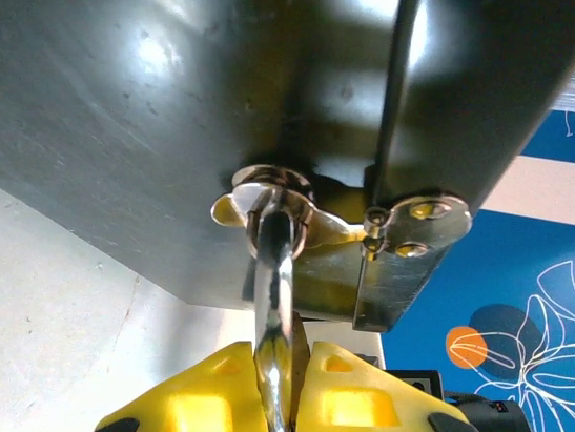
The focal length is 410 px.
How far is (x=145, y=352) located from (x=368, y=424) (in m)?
0.145

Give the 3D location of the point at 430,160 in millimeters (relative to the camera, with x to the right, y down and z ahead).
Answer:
(22, -8, 63)

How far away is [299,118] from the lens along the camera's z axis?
61mm

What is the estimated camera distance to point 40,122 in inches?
2.90

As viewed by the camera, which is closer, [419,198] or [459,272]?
[419,198]

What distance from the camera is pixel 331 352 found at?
0.277 feet

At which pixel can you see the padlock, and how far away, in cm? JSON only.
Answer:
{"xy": [276, 333], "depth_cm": 6.5}

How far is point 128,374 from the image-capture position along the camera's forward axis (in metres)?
0.178

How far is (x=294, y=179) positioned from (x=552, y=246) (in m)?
0.733

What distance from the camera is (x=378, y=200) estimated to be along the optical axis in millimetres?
75

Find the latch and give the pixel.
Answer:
(403, 241)

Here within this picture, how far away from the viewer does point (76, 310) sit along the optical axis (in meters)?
0.136

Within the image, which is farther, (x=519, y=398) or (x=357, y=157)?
(x=519, y=398)

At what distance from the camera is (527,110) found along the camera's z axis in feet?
0.170

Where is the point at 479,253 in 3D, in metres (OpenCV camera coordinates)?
(0.312, 0.061, 0.677)

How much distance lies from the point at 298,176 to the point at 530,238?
2.369 feet

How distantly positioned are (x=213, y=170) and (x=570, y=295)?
732 mm

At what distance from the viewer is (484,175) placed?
0.209 feet

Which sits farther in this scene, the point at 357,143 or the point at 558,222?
the point at 558,222
